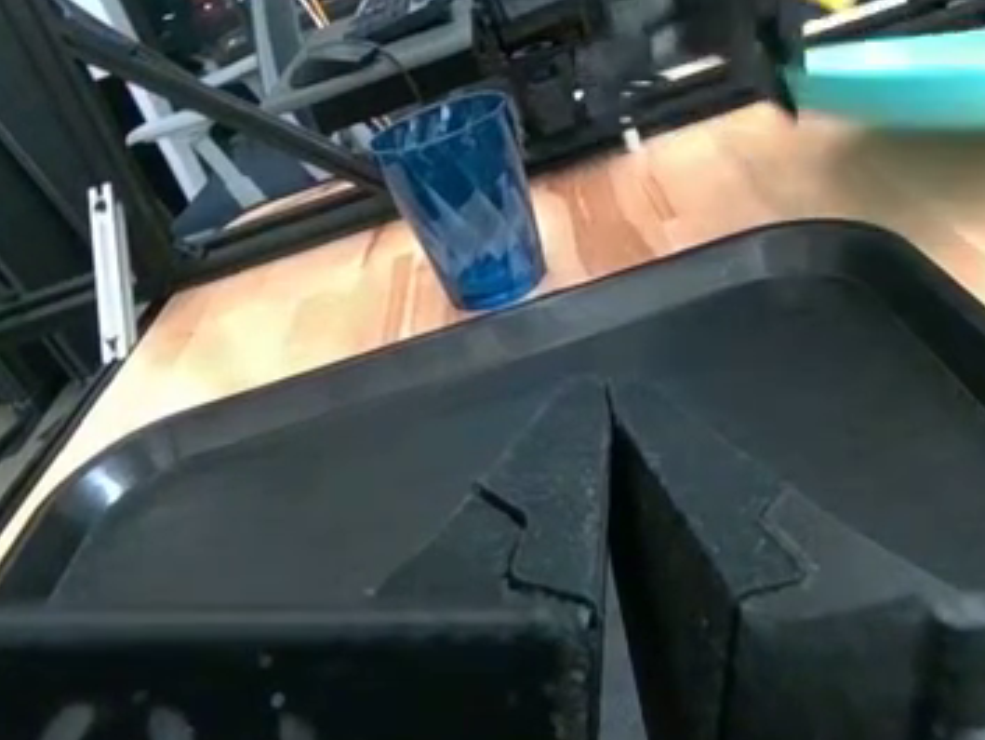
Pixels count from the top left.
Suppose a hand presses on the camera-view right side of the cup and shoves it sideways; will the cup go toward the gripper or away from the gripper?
Away from the gripper.
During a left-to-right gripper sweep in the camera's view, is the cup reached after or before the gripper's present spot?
Before.
